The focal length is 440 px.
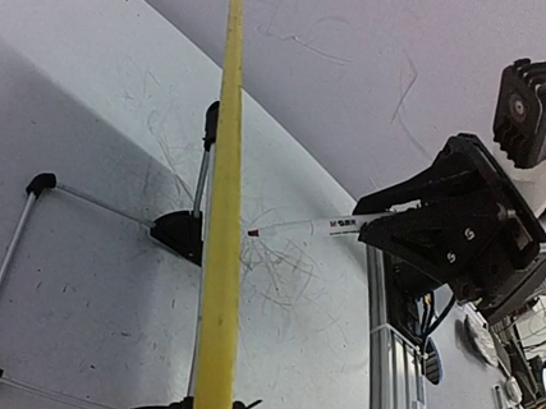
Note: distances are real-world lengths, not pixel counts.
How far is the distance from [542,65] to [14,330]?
31.6 centimetres

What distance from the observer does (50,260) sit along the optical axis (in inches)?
10.06

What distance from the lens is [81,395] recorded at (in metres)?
0.219

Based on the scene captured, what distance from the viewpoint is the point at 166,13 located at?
2.101ft

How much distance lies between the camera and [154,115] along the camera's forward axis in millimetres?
439

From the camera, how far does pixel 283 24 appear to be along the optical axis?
63.2 cm

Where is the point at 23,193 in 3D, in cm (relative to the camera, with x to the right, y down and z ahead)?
(-17.0, -0.7, 26.4)

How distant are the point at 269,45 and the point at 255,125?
0.475 ft

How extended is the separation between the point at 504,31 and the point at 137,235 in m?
0.614

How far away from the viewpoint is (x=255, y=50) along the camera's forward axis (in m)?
0.659

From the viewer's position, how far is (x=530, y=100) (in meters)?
0.186

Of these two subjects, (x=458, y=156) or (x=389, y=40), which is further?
(x=389, y=40)

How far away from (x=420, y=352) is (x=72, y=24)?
60.7cm

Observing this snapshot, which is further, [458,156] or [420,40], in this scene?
[420,40]

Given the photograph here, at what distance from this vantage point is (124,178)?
0.353m

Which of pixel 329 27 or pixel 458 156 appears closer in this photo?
pixel 458 156

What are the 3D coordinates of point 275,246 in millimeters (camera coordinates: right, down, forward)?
(3, 45, 470)

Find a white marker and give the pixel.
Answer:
(313, 228)
